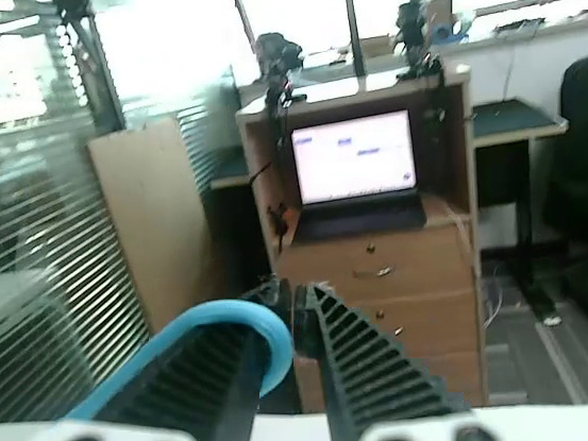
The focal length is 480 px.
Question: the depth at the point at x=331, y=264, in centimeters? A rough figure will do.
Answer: 118 centimeters.

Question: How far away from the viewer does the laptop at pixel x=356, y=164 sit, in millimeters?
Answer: Maybe 1294 millimeters.

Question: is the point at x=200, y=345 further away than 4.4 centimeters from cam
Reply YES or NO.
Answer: YES

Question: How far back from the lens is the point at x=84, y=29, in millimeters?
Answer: About 1150 millimeters from the camera.

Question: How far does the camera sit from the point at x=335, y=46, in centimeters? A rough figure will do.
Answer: Depth: 199 centimeters.

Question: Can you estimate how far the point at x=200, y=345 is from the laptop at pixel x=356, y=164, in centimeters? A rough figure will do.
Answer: The distance is about 122 centimeters.

